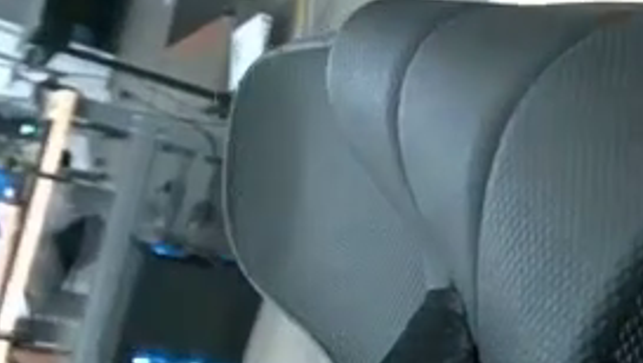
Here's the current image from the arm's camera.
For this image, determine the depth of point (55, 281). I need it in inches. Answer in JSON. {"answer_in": 132.9}
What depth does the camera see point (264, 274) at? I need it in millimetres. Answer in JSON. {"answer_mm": 203}
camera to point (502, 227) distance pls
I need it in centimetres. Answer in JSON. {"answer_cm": 8.3}
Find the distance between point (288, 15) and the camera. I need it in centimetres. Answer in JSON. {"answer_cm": 342.8}
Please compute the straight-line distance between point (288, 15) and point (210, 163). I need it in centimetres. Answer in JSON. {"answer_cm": 74.3}
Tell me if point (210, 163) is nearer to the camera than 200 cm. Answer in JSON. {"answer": false}
